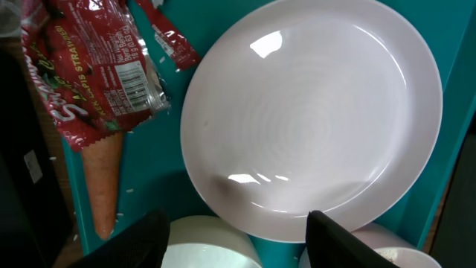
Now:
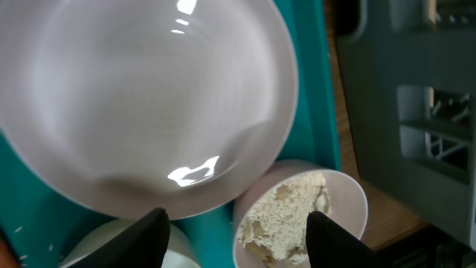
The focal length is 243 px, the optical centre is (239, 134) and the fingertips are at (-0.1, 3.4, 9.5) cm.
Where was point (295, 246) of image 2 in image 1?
out of view
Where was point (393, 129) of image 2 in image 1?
out of view
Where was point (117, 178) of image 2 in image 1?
[226, 181]
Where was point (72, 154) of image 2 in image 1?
[208, 147]
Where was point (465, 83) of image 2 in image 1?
out of view
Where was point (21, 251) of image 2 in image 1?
[122, 208]
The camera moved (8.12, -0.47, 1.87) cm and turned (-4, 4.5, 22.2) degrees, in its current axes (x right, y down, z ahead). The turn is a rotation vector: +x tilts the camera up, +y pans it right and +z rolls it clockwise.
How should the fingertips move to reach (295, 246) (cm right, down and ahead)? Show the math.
Same point in image 1: out of view, so can't triangulate
Depth by eye ≈ 22.7 cm
Right of the camera ≈ 5.3 cm
Down from the camera ≈ 10.6 cm
Offset = (right, down, depth) - fingertips = (5.3, 10.6, 22.7) - (-0.1, 3.4, 9.5) = (5.4, 7.2, 13.2) cm
If I closed now, would that point be between the fingertips? no
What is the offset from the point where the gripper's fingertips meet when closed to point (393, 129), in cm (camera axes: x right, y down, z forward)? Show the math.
Same point in image 1: out of view, so can't triangulate
Depth by eye ≈ 18.4 cm
Right of the camera ≈ 11.9 cm
Down from the camera ≈ -0.4 cm
Offset = (right, down, depth) - fingertips = (11.9, -0.4, 18.4) - (-0.1, 3.4, 9.5) = (12.0, -3.8, 8.9) cm
If I closed now, would that point be between the fingertips? no
